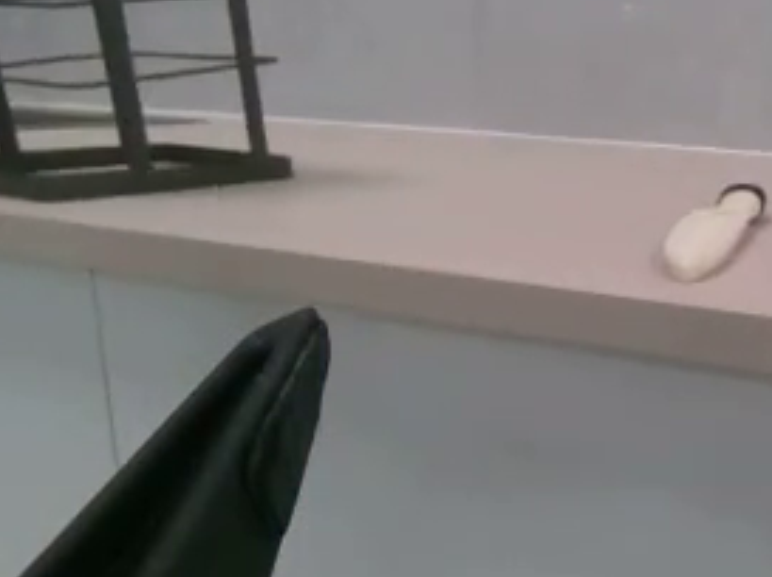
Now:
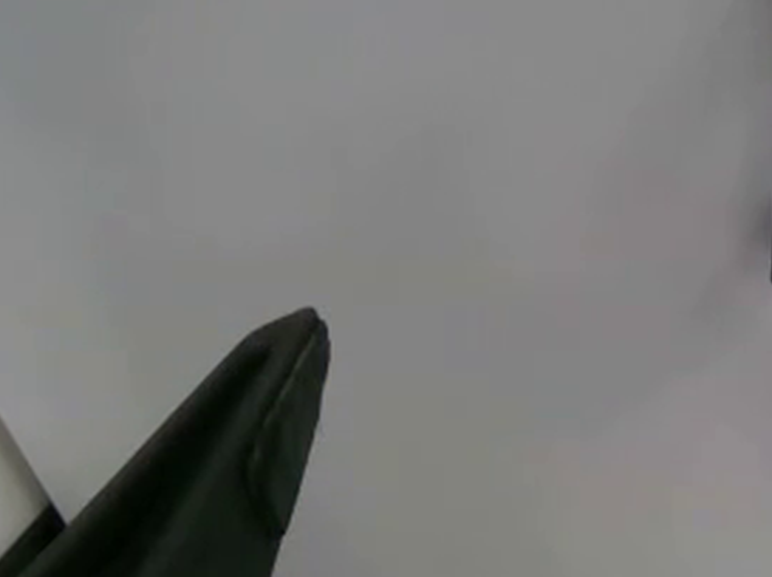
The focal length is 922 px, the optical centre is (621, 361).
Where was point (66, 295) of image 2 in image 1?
out of view
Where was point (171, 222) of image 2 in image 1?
out of view
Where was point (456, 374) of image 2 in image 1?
out of view
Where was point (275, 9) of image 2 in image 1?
out of view
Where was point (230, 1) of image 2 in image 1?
out of view
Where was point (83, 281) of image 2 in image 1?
out of view
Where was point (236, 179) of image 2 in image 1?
out of view
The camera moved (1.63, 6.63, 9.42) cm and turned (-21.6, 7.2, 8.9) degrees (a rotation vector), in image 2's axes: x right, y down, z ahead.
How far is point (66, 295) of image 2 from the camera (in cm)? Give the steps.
Match in image 1: out of view, so can't triangulate
Depth by eye ≈ 36.9 cm
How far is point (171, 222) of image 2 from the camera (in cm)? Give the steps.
Match in image 1: out of view, so can't triangulate
Depth by eye ≈ 33.2 cm
